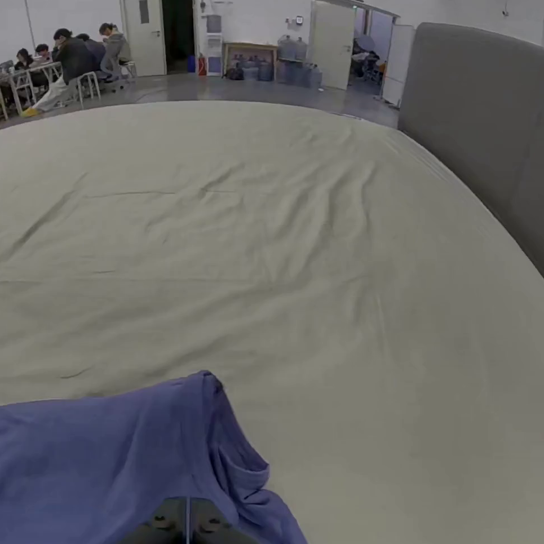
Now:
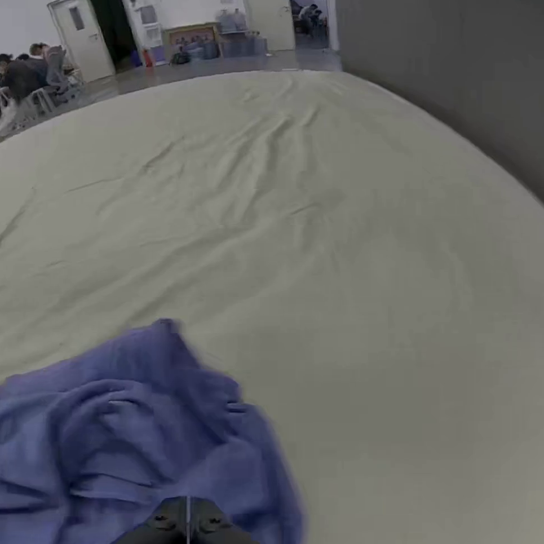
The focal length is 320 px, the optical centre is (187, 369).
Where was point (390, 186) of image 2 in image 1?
[436, 271]
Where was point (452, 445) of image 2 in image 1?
[452, 538]
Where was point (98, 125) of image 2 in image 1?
[153, 128]
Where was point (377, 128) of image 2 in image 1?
[429, 203]
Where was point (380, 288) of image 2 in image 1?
[417, 379]
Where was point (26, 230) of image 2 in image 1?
[66, 225]
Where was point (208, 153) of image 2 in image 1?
[267, 191]
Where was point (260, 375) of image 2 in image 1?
[300, 449]
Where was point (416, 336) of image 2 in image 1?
[440, 433]
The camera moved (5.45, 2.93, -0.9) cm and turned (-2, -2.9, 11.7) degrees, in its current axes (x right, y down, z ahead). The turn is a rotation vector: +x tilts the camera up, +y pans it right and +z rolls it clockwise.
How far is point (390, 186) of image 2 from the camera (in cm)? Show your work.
Same point in image 1: (436, 271)
Lens distortion: too large to triangulate
Depth by eye ≈ 33.6 cm
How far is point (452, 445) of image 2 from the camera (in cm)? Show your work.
Same point in image 1: (452, 538)
Lens distortion: too large to triangulate
Depth by eye ≈ 18.4 cm
